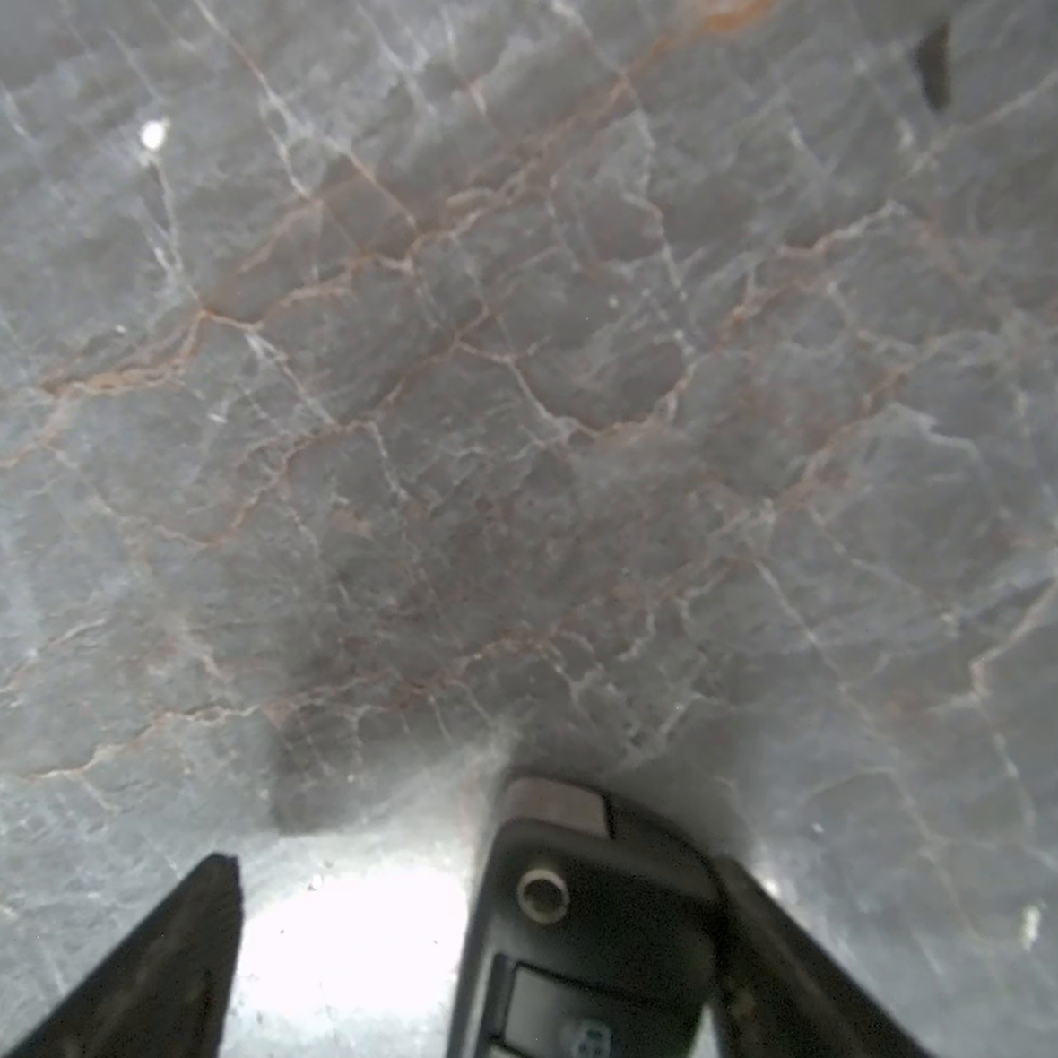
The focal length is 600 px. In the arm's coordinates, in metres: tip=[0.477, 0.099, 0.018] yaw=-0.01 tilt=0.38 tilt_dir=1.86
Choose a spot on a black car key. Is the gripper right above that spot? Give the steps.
Black car key: pixel (587, 940)
Where the gripper would land: (480, 882)
Gap right in the image ≈ 0.016 m
Gap up in the image ≈ 0.005 m, after correcting for the viewing angle (in raw pixels, the point is below the landing spot)
Image right, in the arm's axes = (cos(yaw), sin(yaw)) = (cos(-0.01), sin(-0.01)) = (1.000, -0.010)
Image up, in the arm's axes = (-sin(yaw), cos(yaw)) = (0.010, 1.000)
Move = gap right × image right + gap up × image up = 0.016 × (1.000, -0.010) + 0.005 × (0.010, 1.000) = (0.016, 0.005) m
Target = tip + move = (0.477, 0.099) + (0.016, 0.005) = (0.493, 0.104) m
Length of the move = √(0.016² + 0.005²) = 0.017 m
Lined up (within 0.02 m)? 0.017 < 0.02, so yes
